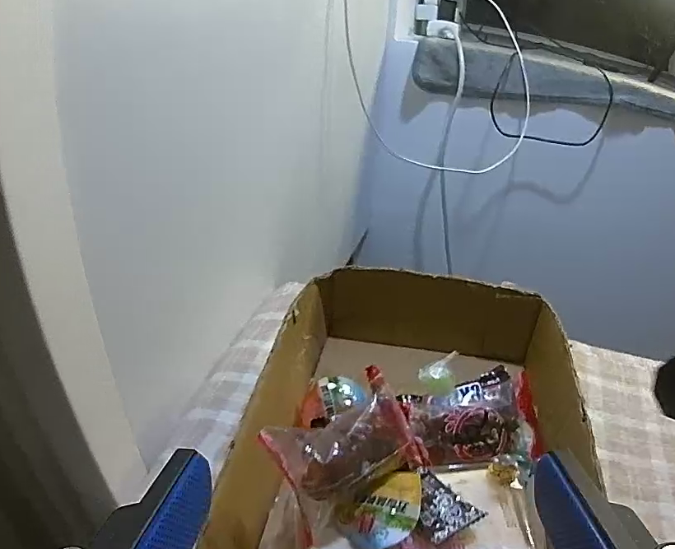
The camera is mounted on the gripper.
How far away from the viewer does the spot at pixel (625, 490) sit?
0.264m
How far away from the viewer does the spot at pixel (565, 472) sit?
0.094m
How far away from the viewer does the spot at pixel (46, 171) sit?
0.173m
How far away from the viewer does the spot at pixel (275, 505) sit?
0.255m
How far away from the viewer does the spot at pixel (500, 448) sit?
0.260m
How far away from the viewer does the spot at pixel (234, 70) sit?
0.316m
